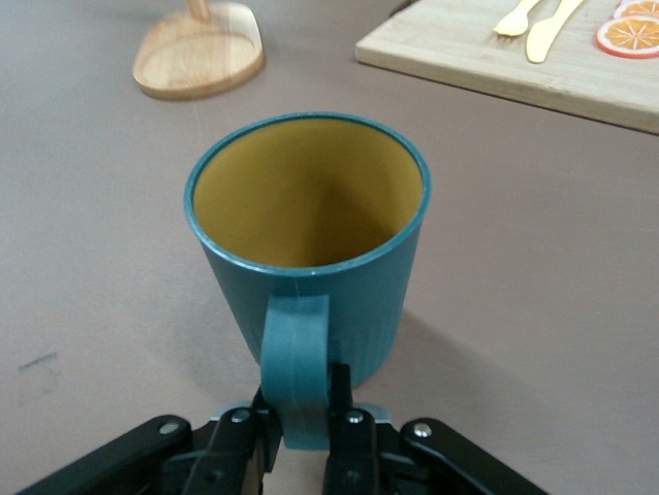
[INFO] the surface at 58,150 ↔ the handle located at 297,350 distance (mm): 359
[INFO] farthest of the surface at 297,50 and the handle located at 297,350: surface at 297,50
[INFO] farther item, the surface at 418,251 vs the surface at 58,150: surface at 58,150
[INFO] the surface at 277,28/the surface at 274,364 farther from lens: surface at 277,28
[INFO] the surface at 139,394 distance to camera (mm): 200
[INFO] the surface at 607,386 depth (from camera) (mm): 180
